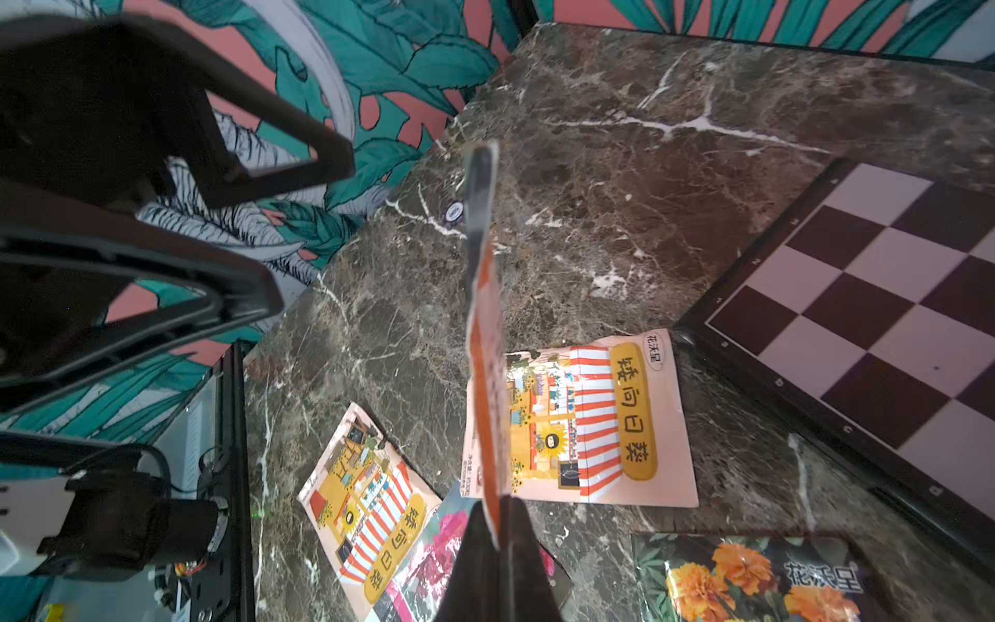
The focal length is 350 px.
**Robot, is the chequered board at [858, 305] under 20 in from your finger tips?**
Yes.

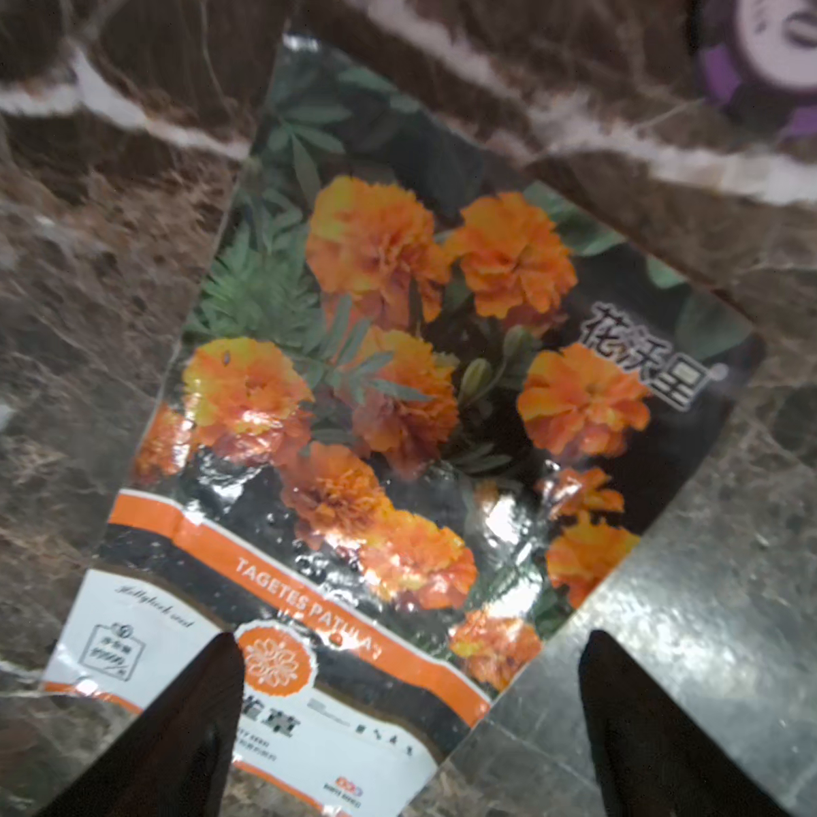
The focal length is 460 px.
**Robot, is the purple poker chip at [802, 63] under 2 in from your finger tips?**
No.

